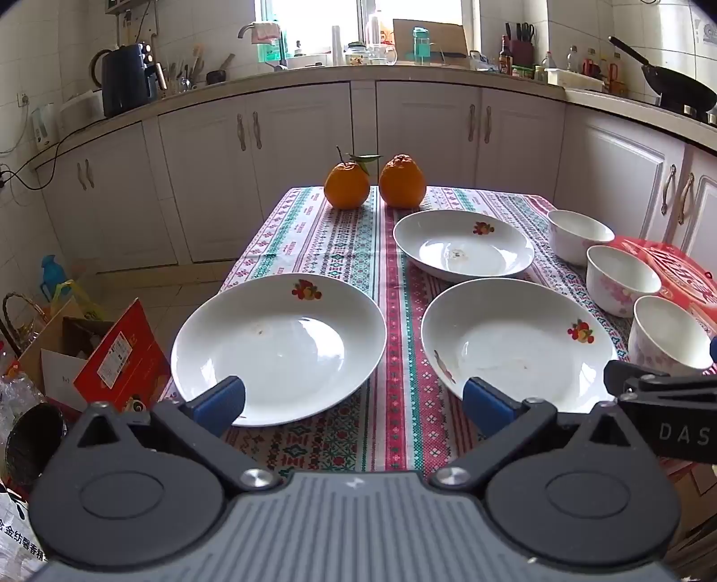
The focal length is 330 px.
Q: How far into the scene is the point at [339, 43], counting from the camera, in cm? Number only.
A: 118.0
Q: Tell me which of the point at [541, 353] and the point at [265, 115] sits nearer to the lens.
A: point at [541, 353]
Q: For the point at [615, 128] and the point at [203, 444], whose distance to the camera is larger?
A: point at [615, 128]
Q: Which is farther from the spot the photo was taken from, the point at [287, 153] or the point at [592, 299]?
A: point at [287, 153]
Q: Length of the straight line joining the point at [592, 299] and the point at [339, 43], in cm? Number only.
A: 148.6
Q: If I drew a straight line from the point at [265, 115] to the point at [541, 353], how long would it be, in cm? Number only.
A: 113.8
